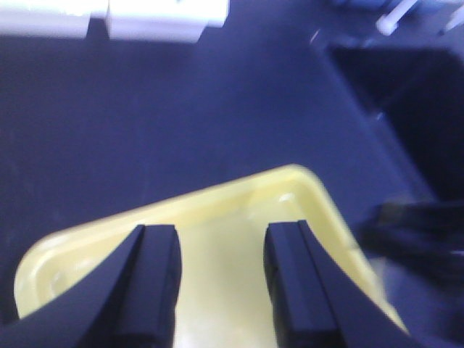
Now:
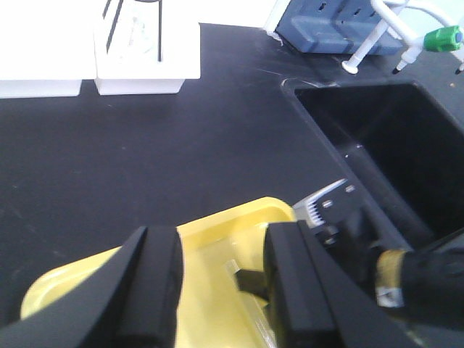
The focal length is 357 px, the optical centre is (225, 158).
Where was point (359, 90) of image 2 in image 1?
[394, 53]
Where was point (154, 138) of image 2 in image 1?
[168, 92]
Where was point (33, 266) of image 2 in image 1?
[30, 230]
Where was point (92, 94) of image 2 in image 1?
[101, 37]
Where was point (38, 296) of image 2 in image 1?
[33, 266]
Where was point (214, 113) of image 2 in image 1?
[236, 68]
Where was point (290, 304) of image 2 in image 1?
on the gripper
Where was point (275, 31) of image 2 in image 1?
out of view
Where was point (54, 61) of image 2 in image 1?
out of view
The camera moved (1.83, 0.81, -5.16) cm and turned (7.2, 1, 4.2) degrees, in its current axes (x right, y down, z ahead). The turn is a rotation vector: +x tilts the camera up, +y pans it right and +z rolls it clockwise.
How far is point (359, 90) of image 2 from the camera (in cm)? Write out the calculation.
Match in image 1: (394, 53)
Lens distortion: small
Without the rotation = (394, 53) rotated by (-7.2, -1, -4.2) degrees = (375, 90)
Shift in x = 375 - 359 = 16 px
Pixels from centre = 375 - 225 = 150 px
Depth = (focal length * move right - pixels from centre * move ahead) / shift = (357 * 1.83 - 150 * (-5.16)) / 16 = (653.31 - (-774)) / 16 = 1427.31 / 16 = 89.2 cm
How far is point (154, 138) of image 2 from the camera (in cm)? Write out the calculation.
Match in image 1: (168, 92)
Lens distortion: small
Without the rotation = (168, 92) rotated by (-7.2, -1, -4.2) degrees = (159, 142)
Shift in x = 159 - 154 = 5 px, too small to triangulate
Depth by eye ~ 52.4 cm
